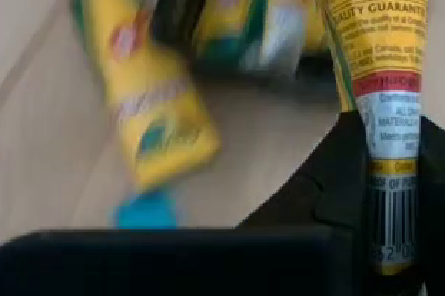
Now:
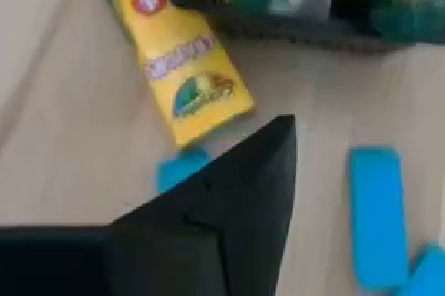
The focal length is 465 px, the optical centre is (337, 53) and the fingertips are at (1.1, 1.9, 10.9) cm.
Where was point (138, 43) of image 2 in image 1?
[109, 84]
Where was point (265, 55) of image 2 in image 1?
[235, 99]
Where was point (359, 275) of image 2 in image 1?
out of view
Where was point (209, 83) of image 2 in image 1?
[176, 127]
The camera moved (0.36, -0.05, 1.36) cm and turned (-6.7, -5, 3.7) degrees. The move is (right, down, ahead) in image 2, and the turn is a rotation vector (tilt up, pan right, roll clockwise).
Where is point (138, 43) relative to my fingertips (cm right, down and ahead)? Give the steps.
In image 1: (109, 84)
Lens distortion: small
Corrected for the turn = (109, 84) rotated by (6.7, 5, -3.7) degrees = (159, 42)
Shift in x = 159 - 138 = 21 px
Pixels from centre = 159 - 337 = -178 px
Depth = (focal length * move right - pixels from centre * move ahead) / shift = (465 * 0.36 - (-178) * 1.36) / 21 = (167.4 - (-242.08)) / 21 = 409.48 / 21 = 19.5 cm
Right of the camera = (x - centre x) * depth / focal length = (138 - 337) * 19.5 / 465 = -8.3 cm
Down from the camera = (y - centre y) * depth / focal length = (43 - 53) * 19.5 / 465 = -0.4 cm
Offset = (right, down, depth) - fingertips = (-8.3, -0.4, 19.5) - (1.1, 1.9, 10.9) = (-9.4, -2.3, 8.6) cm
Between the fingers? no
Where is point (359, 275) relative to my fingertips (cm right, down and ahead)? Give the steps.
In image 1: out of view, so can't triangulate
Depth by eye ≈ 18.3 cm
Right of the camera = (x - centre x) * depth / focal length = (359 - 337) * 18.3 / 465 = 0.9 cm
Down from the camera = (y - centre y) * depth / focal length = (275 - 53) * 18.3 / 465 = 8.7 cm
Offset = (right, down, depth) - fingertips = (0.9, 8.7, 18.3) - (1.1, 1.9, 10.9) = (-0.2, 6.8, 7.4) cm
Between the fingers? no
